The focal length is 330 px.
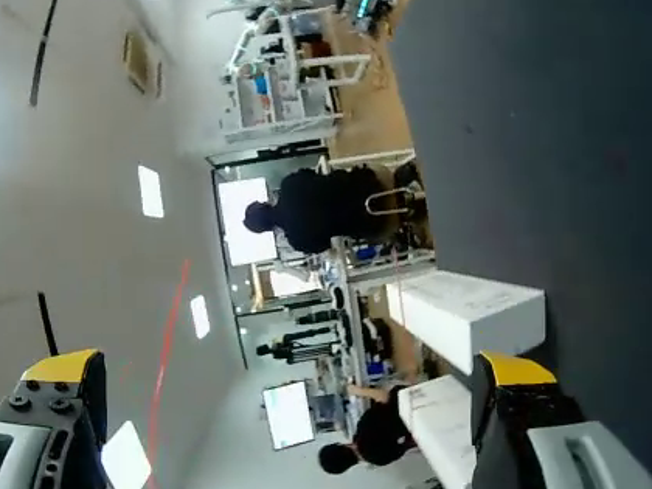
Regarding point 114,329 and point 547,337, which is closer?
point 547,337

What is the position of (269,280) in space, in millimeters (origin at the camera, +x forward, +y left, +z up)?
(6204, 1078, -692)

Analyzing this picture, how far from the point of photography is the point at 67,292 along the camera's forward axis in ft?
5.762

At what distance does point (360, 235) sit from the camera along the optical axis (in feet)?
5.877

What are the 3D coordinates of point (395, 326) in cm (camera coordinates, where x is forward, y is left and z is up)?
(380.8, -84.1, -99.2)

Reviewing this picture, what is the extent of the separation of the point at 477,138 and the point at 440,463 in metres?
0.453

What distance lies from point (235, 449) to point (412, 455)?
6.875 ft

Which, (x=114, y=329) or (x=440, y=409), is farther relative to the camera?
(x=114, y=329)

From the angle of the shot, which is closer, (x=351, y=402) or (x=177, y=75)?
(x=351, y=402)

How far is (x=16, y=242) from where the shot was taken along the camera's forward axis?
4.196 feet

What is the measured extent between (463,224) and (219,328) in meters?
5.658

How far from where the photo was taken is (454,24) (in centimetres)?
34.7

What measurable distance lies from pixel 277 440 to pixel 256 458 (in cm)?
122.6

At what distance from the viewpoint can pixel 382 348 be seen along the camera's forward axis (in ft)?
13.604

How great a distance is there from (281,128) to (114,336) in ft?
12.230

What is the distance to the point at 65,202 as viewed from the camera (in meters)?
1.844

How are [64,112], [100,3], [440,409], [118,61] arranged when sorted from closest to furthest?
[440,409] < [64,112] < [100,3] < [118,61]

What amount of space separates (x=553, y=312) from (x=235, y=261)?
221.9 cm

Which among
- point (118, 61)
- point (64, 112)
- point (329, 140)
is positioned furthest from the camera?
point (329, 140)

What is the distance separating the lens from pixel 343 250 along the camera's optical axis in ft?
6.625

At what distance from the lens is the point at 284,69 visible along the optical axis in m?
4.308

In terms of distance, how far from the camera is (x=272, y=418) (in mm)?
2377

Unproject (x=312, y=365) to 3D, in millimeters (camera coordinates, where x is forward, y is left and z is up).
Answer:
(5913, 209, -2297)
